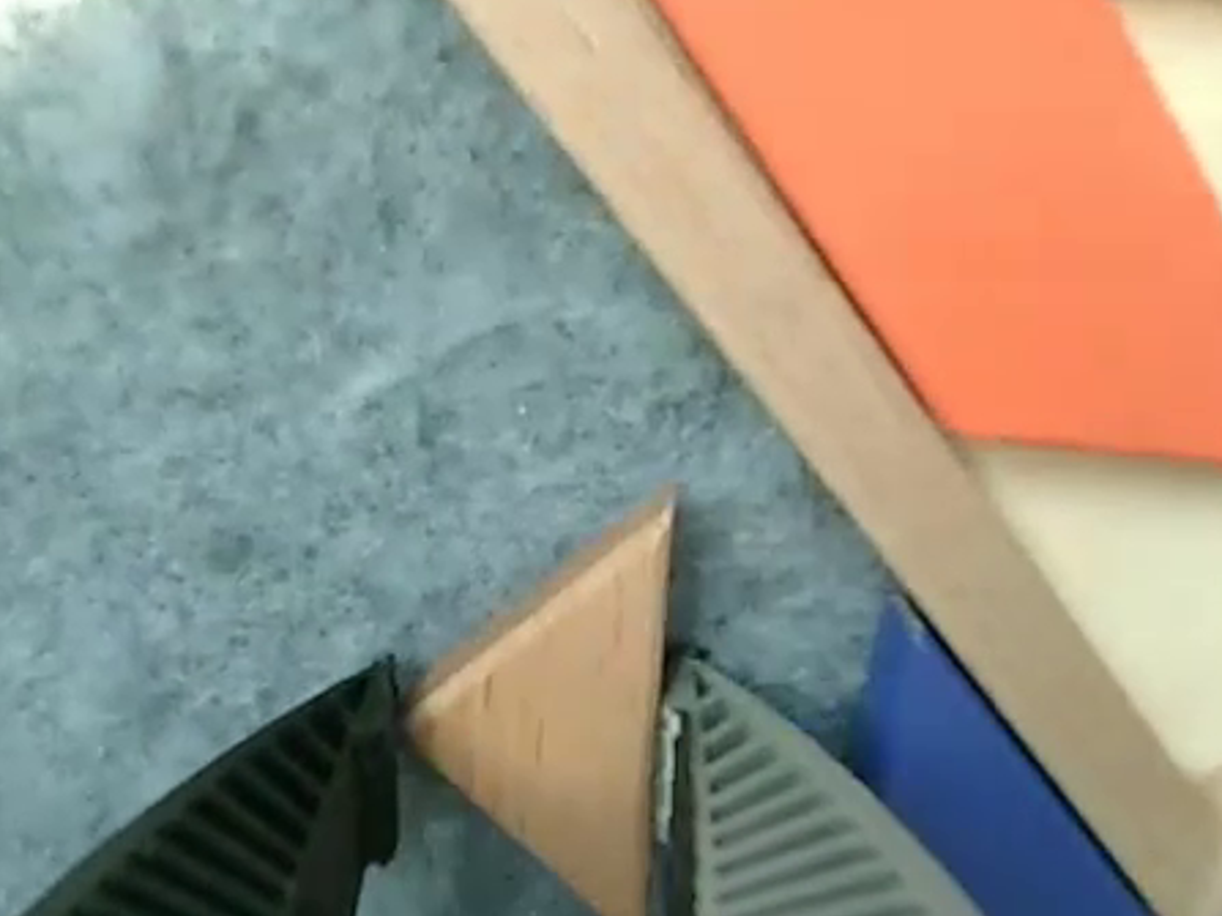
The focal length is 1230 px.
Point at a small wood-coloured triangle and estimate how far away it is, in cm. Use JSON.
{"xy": [559, 701], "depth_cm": 11.1}
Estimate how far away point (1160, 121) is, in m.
0.090
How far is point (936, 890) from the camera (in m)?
0.090
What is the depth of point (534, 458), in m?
0.111
